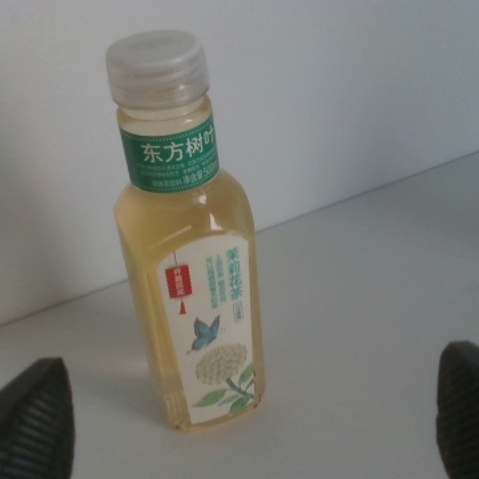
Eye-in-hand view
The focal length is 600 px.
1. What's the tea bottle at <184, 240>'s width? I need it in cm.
6.0
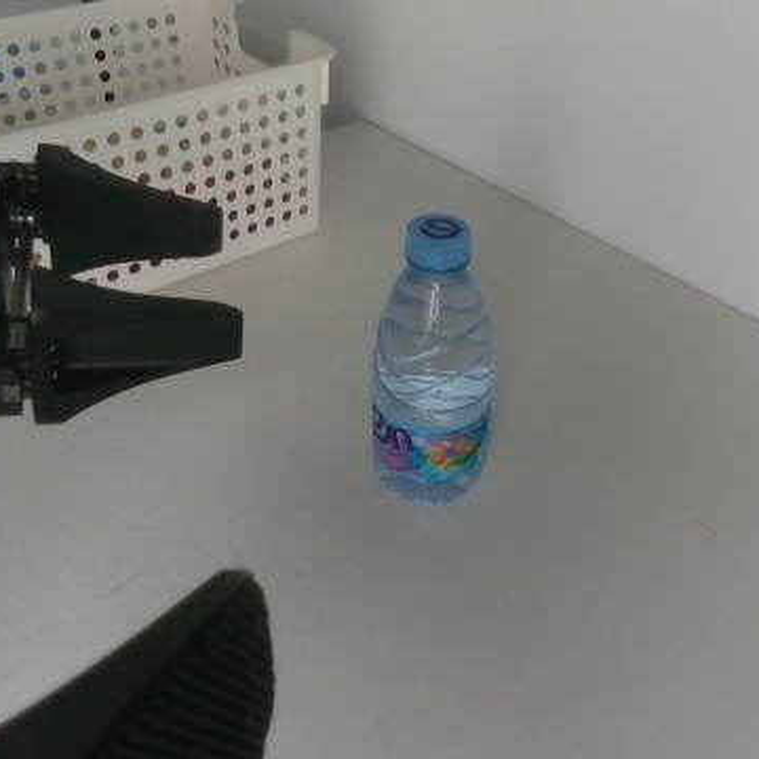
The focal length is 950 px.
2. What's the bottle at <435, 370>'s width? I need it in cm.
5.9
